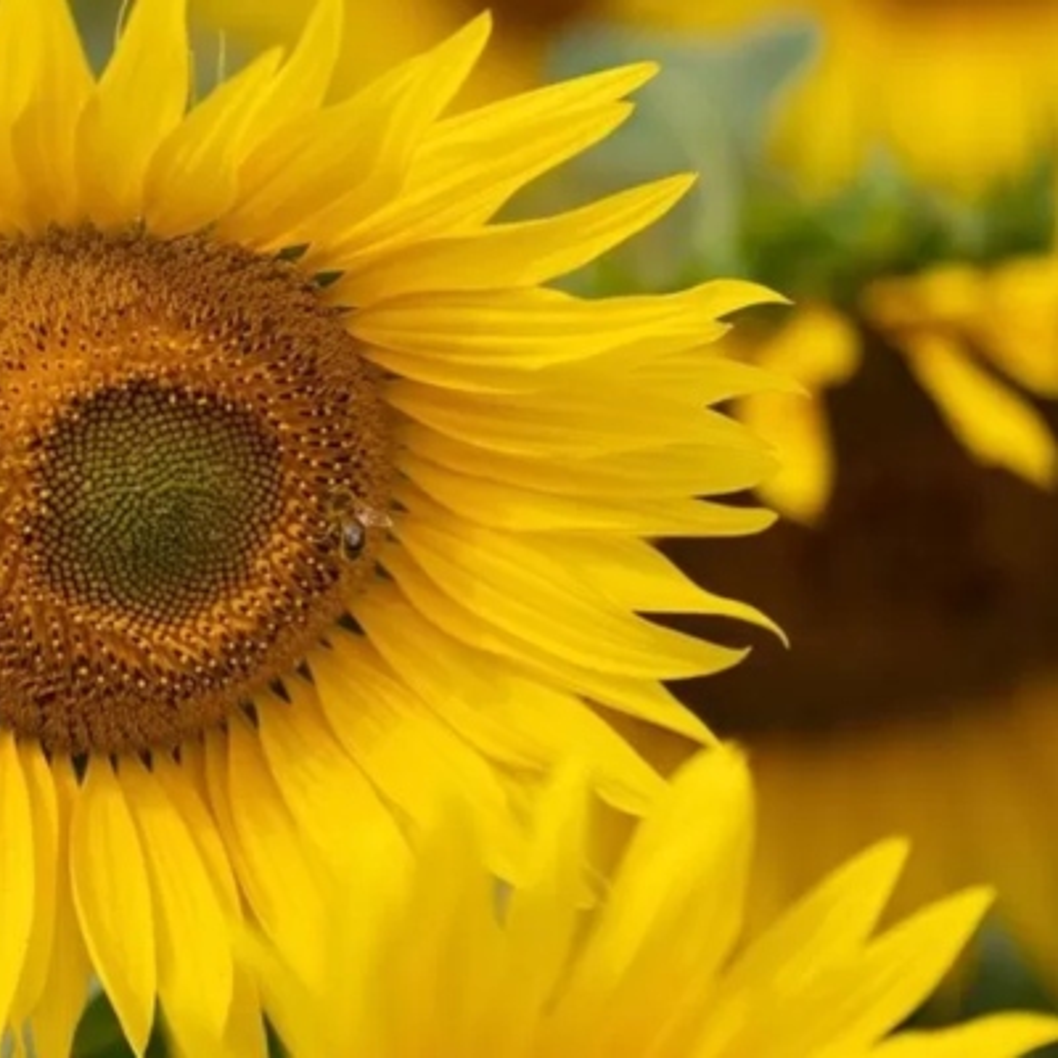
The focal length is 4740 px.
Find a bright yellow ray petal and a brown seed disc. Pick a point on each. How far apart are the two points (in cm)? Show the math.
Bright yellow ray petal: at (511, 249), depth ≈ 85.1 cm
Brown seed disc: at (115, 485), depth ≈ 87.6 cm
Offset in the image plane ≈ 8.3 cm
Depth offset = 87.6 - 85.1 = 2.5 cm
Distance = √(offset in the image plane² + depth offset²) = √(8.3² + 2.5²) = 8.7 cm
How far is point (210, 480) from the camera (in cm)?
88.9
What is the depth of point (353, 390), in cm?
89.0
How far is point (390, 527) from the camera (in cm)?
89.9
